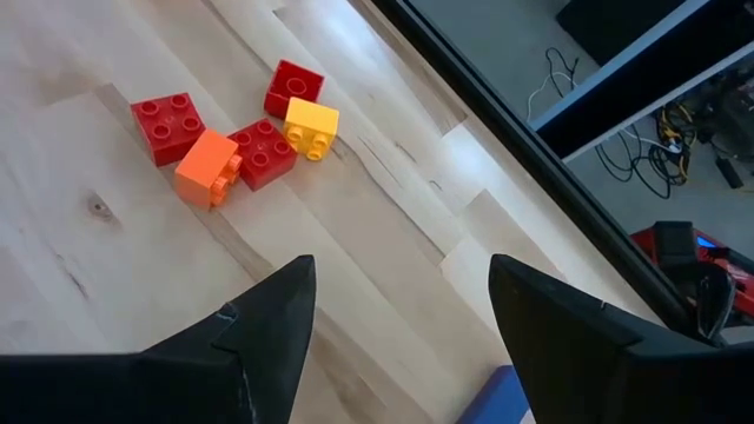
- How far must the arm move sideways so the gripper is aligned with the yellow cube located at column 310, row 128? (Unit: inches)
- 2.0 inches left
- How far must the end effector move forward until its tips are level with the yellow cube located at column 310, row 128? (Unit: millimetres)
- 142 millimetres
